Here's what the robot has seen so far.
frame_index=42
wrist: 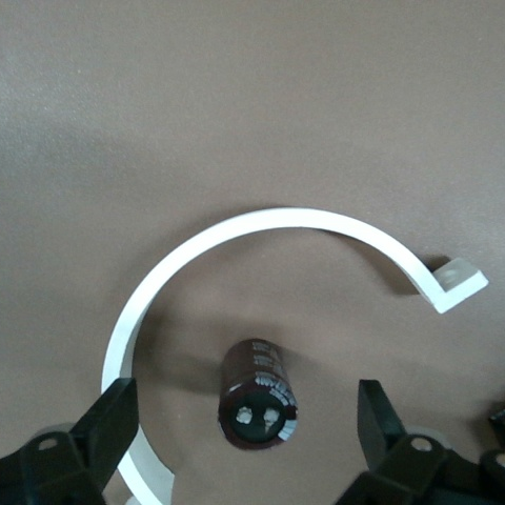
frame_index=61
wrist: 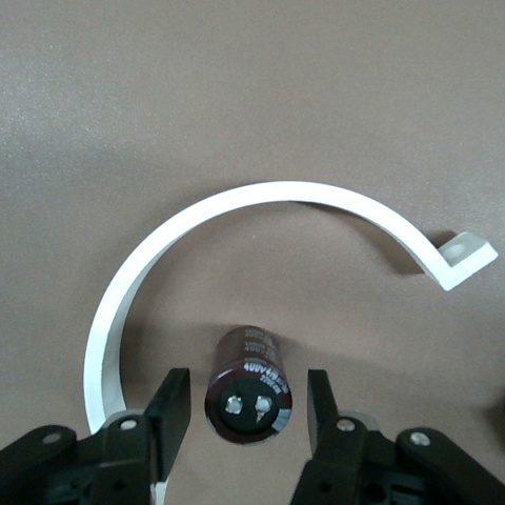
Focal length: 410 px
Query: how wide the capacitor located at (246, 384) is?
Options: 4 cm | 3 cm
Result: 3 cm
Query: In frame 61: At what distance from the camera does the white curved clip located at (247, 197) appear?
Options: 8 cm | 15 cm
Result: 15 cm
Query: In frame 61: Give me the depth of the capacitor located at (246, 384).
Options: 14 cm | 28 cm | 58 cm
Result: 14 cm
